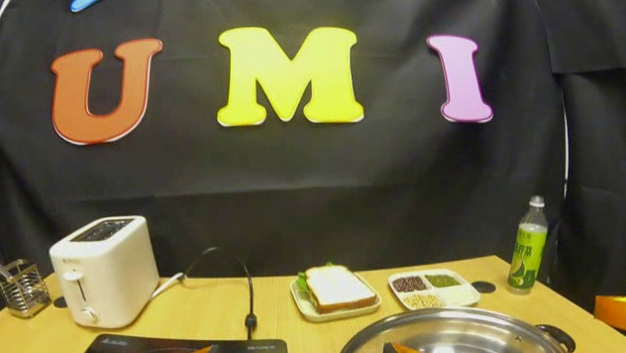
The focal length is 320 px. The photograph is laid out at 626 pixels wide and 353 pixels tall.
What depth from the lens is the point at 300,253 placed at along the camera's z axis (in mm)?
744

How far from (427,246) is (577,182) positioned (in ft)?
1.795

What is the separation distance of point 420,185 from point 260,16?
25.19 inches

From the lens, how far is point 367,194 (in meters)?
0.758

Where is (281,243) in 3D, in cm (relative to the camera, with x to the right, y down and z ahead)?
(-7.4, 17.9, 73.2)

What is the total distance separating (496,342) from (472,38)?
873 mm

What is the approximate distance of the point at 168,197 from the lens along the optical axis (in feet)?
2.204

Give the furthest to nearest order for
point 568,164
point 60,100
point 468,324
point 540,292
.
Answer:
point 568,164 → point 60,100 → point 540,292 → point 468,324

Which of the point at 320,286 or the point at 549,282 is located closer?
the point at 320,286

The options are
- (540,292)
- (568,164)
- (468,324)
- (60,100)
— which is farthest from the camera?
(568,164)

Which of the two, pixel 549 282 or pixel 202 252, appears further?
pixel 549 282

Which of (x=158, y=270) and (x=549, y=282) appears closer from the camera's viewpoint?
(x=158, y=270)

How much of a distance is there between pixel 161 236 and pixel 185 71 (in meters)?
0.445

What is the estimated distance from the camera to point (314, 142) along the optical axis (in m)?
0.739

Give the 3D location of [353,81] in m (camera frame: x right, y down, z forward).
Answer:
(0.099, -0.270, 0.753)

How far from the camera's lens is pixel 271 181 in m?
0.722

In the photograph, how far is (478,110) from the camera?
76.6 centimetres

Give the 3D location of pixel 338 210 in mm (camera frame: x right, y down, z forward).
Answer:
(61, 92, 752)

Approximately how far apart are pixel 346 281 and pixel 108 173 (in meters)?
0.593

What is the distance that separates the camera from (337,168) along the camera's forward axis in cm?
74.7

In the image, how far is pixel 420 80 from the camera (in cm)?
76.0

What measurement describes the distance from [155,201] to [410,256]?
657mm

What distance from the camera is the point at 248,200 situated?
709 millimetres
